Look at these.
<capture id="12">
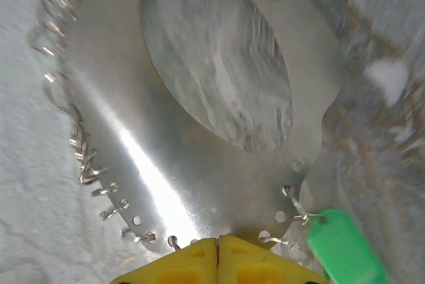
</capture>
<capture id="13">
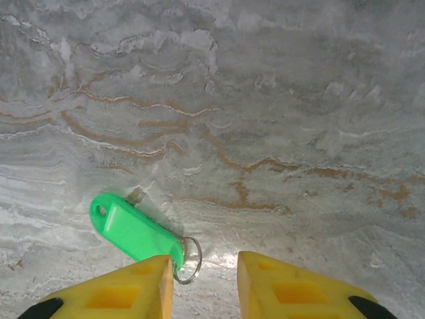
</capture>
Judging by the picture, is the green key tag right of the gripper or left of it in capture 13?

left

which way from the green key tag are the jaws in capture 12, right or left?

left

